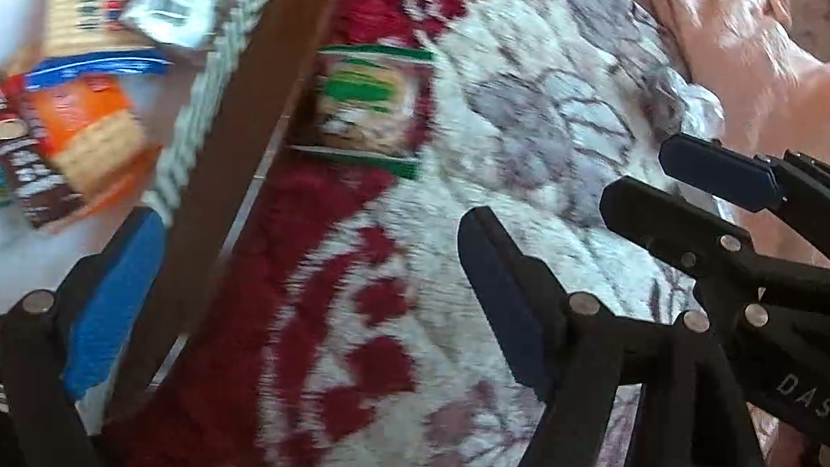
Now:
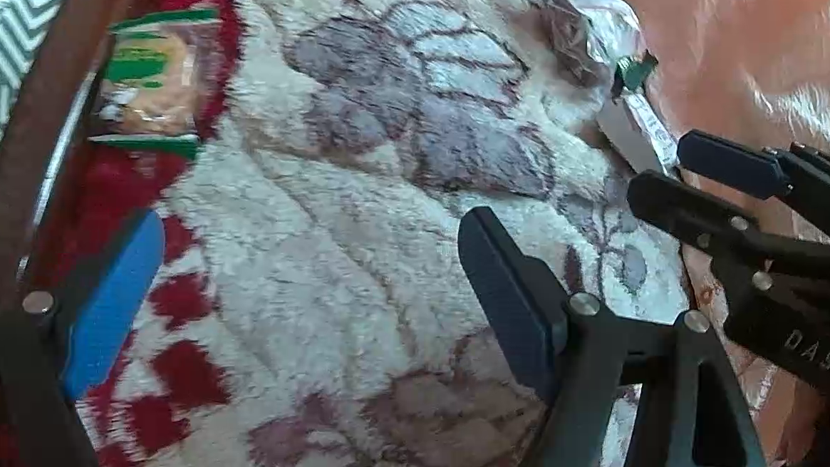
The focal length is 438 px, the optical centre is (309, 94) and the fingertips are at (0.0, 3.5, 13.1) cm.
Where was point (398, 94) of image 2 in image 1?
[556, 146]
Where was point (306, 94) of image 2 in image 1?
[492, 136]
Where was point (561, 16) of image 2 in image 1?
[663, 99]
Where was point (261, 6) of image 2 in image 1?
[443, 53]
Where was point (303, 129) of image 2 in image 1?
[492, 165]
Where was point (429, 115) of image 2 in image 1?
[577, 166]
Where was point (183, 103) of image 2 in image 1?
[402, 130]
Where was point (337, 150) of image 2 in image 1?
[515, 185]
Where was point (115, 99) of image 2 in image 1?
[341, 116]
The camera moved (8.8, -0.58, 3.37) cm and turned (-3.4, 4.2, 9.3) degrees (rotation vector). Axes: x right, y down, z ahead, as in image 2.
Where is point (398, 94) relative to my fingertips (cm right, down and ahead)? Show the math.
Same point in image 1: (556, 146)
Lens distortion: too large to triangulate
Estimated depth ≈ 20.6 cm
Right of the camera = (x - centre x) × depth / focal length = (398 - 309) × 20.6 / 438 = 4.2 cm
Down from the camera = (y - centre y) × depth / focal length = (94 - 94) × 20.6 / 438 = 0.0 cm
From the fingertips = (right, down, depth) - fingertips = (4.2, 0.0, 20.6) - (0.0, 3.5, 13.1) = (4.2, -3.5, 7.5) cm
Between the fingers? no
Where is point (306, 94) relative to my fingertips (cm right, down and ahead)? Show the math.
Same point in image 1: (492, 136)
Lens distortion: too large to triangulate
Estimated depth ≈ 20.3 cm
Right of the camera = (x - centre x) × depth / focal length = (306 - 309) × 20.3 / 438 = -0.1 cm
Down from the camera = (y - centre y) × depth / focal length = (94 - 94) × 20.3 / 438 = 0.0 cm
From the fingertips = (right, down, depth) - fingertips = (-0.1, 0.0, 20.3) - (0.0, 3.5, 13.1) = (-0.1, -3.5, 7.2) cm
Between the fingers? no
